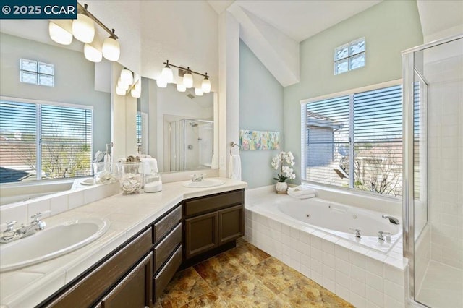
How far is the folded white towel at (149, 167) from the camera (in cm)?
203.9
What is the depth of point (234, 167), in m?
2.805
